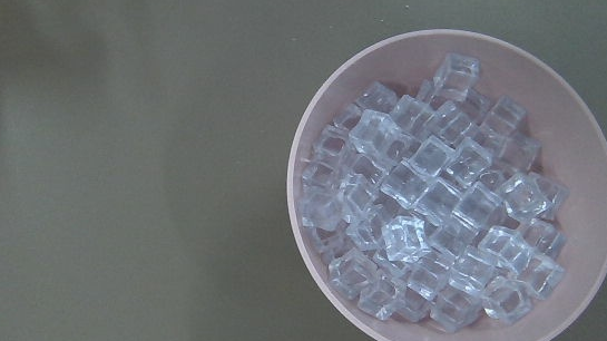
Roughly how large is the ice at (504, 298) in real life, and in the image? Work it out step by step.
Actual size ~ 2.9 cm
Opposite edges: (485, 292), (531, 308)
Size in the image = sqrt((531 - 485)**2 + (308 - 292)**2) = 49 px
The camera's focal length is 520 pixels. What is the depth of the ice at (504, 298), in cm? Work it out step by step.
Distance = focal length * actual size / size in the image = 520 * 2.9 / 49 = 30.8 cm
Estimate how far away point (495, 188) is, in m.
0.343
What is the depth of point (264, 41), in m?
0.410
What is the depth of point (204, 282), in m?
0.375
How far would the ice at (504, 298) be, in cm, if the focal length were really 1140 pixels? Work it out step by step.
Distance = focal length * actual size / size in the image = 1140 * 2.9 / 49 = 67.5 cm
